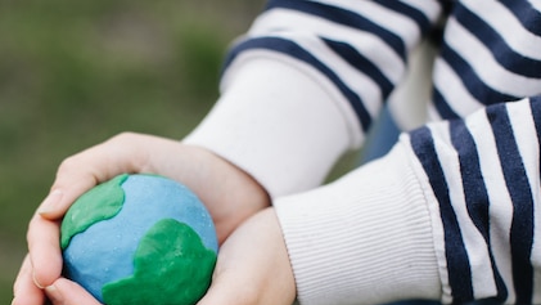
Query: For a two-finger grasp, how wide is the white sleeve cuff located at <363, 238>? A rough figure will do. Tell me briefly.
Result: About 68mm, judging by the image.
